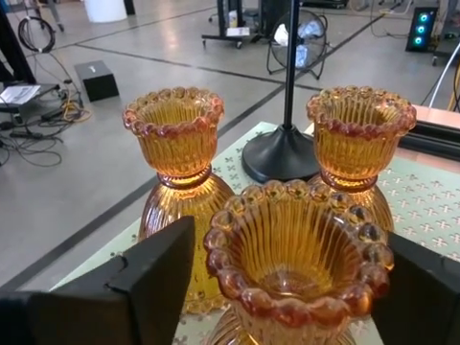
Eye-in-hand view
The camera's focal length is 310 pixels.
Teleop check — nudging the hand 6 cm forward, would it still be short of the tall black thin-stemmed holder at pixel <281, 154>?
yes

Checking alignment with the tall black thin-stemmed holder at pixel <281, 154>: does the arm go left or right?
right

